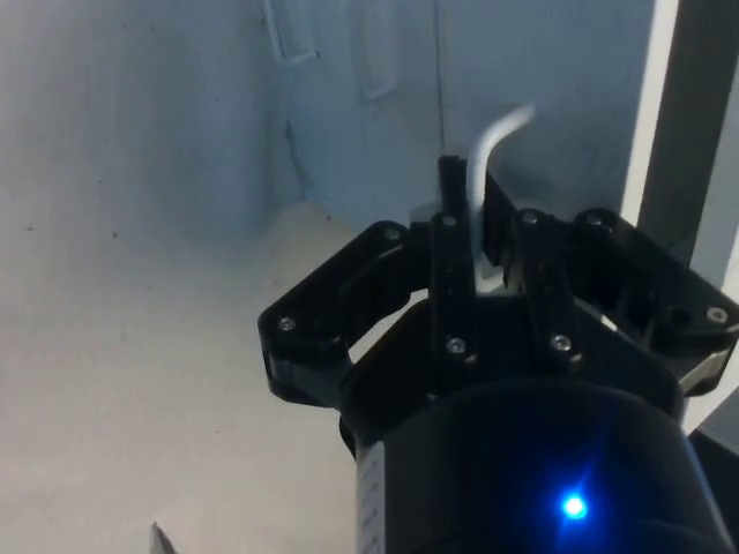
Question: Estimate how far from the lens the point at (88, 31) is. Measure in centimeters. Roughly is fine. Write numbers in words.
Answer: Forty-two centimetres.

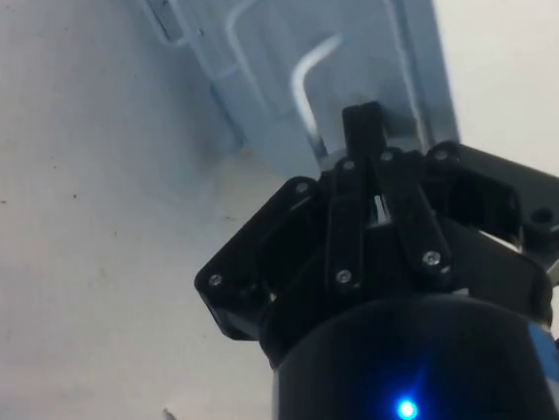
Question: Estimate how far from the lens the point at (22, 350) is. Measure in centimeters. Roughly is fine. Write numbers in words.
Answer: Fifty-eight centimetres.

